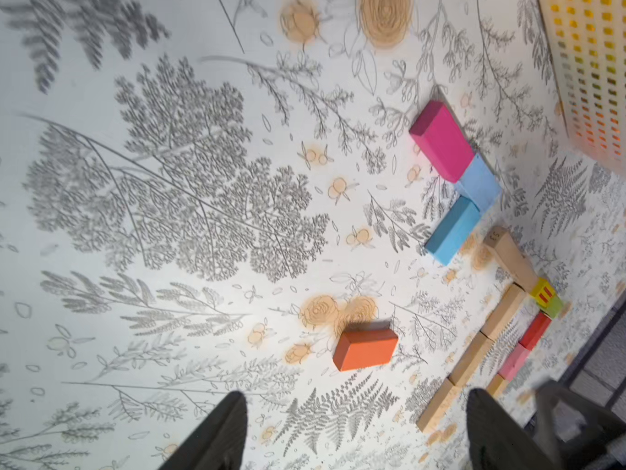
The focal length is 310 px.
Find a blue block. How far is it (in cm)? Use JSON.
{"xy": [453, 230], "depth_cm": 28.2}
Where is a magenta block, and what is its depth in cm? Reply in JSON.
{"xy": [438, 135], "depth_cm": 22.6}
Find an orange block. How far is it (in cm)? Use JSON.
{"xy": [364, 349], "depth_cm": 27.8}
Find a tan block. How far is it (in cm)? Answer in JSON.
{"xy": [508, 306], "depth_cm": 41.1}
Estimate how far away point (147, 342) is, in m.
0.187
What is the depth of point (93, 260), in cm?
15.6
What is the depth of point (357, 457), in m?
0.378
